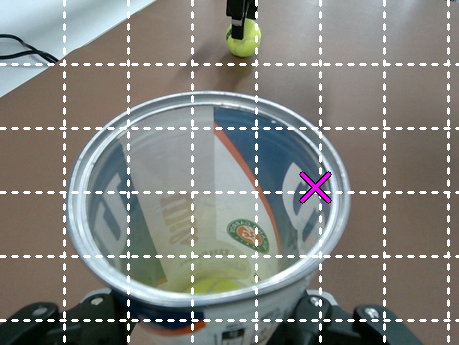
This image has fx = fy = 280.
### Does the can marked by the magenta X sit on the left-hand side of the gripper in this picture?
Nope.

